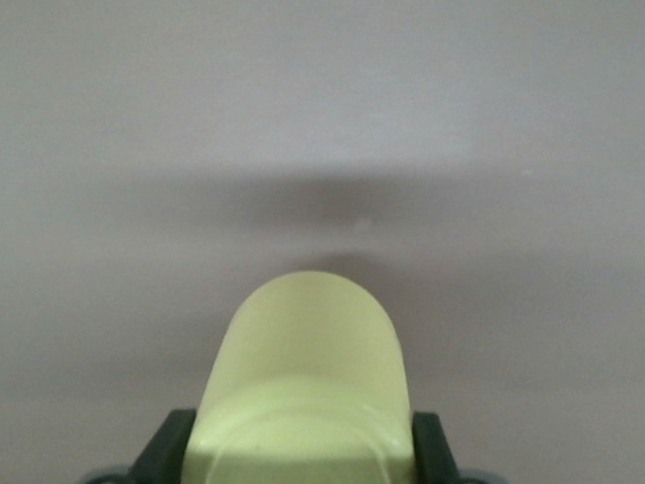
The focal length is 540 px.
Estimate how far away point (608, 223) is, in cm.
29.8
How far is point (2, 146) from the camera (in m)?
0.29
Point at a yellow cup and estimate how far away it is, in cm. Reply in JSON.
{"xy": [298, 469], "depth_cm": 12.5}
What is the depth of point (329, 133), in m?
0.29
